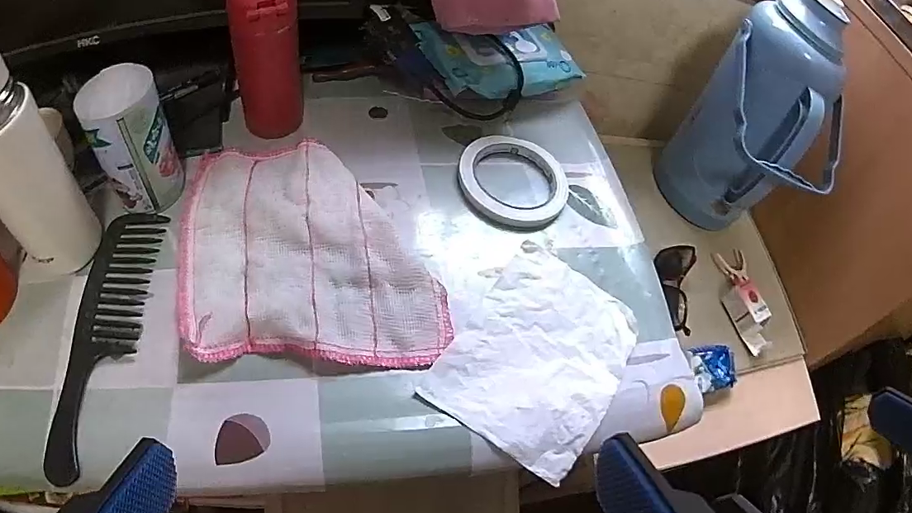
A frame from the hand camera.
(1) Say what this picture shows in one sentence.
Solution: A cluttered table with a checkered cover holds a comb, cloths, a ring-shaped roll and some containers, with gripper fingers at the bottom edge.
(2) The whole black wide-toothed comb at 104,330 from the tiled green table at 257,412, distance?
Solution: 13.9 cm
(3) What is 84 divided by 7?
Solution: 84 divided by 7 is 12.
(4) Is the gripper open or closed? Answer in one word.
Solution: Open
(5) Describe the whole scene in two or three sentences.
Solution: A table with a pale green and white checkered cover holds a black comb, a white cloth with pink edging, a crumpled white sheet and a white ring-shaped roll. Bottles, a canister and a wipes packet stand or lie toward the back. To the right, a blue flask, a pair of sunglasses and a few small items rest on a lower surface.
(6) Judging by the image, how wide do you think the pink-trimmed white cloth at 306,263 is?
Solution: 18.6 cm
